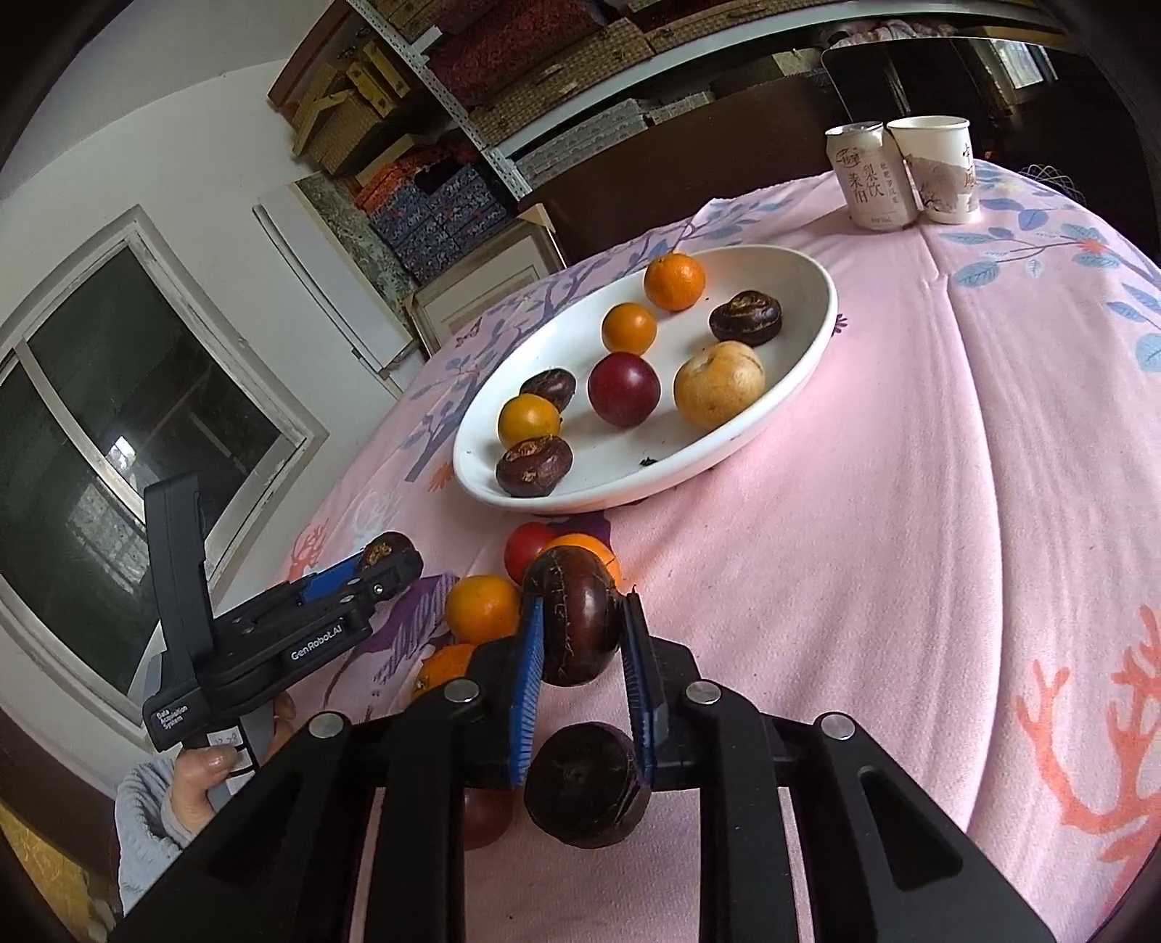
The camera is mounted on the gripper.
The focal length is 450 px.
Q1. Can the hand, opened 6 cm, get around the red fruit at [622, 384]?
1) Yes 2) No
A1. 1)

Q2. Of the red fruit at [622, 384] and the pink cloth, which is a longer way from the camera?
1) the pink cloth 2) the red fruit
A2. 2)

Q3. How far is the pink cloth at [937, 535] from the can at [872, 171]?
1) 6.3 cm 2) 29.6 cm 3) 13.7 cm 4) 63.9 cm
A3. 2)

